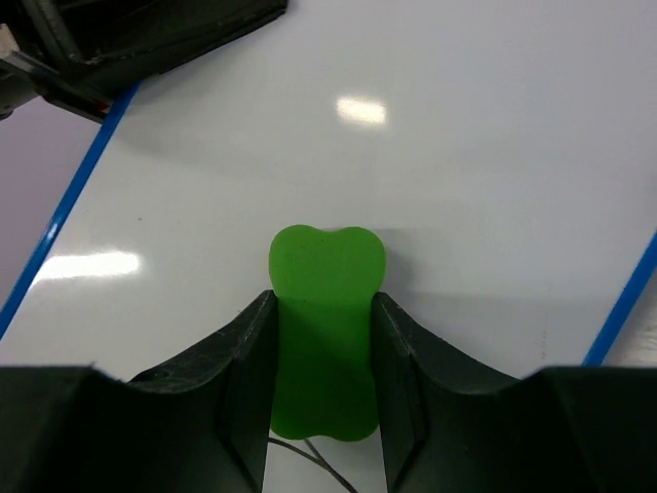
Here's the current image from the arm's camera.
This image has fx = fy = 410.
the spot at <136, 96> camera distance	0.17 meters
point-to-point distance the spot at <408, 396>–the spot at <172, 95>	0.15 meters
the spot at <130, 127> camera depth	0.17 meters
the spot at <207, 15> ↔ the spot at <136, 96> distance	0.05 meters
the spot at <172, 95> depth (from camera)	0.17 meters
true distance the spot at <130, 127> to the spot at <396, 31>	0.12 meters
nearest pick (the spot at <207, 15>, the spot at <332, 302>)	The spot at <332, 302>
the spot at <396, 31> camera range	0.16 meters
